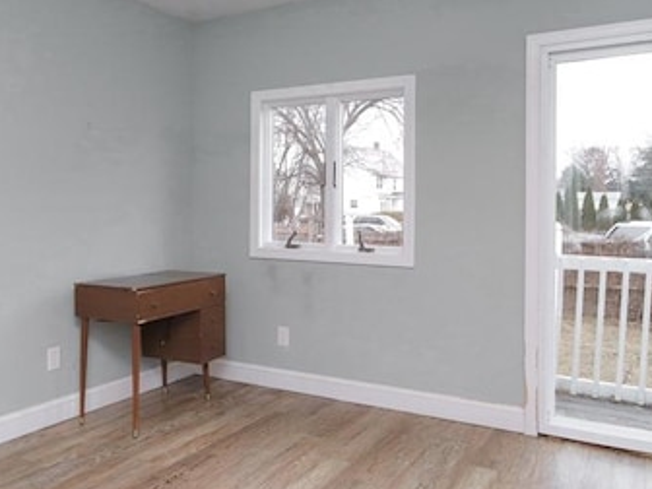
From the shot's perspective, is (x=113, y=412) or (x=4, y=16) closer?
(x=4, y=16)

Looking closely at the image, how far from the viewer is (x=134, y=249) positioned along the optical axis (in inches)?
152

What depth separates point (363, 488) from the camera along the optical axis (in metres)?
2.78

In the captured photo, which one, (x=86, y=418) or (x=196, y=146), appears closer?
(x=86, y=418)

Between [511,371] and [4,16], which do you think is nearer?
[4,16]

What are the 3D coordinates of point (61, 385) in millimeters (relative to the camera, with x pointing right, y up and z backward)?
(-1477, -781, -3345)

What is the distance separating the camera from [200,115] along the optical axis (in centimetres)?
429

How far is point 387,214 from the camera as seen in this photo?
3860 mm

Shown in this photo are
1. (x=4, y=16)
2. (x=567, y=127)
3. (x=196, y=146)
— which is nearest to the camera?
(x=4, y=16)

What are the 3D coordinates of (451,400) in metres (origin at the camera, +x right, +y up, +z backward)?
(0.67, -0.86, -3.65)

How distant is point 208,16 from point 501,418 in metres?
3.10

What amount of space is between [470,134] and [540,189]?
46cm

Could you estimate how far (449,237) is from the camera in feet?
11.9

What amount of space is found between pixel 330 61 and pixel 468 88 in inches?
34.3

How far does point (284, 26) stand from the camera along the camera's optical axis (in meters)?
3.97

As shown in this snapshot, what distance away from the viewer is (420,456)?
10.3ft

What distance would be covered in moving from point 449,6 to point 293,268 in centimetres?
183

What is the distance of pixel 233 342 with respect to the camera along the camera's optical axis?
14.0 ft

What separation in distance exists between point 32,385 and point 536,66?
3151mm

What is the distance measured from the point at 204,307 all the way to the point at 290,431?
0.88 metres

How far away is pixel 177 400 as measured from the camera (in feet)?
12.5

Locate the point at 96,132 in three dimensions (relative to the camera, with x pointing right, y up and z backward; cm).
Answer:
(-137, 67, -351)

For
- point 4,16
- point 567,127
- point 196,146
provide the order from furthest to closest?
1. point 196,146
2. point 567,127
3. point 4,16
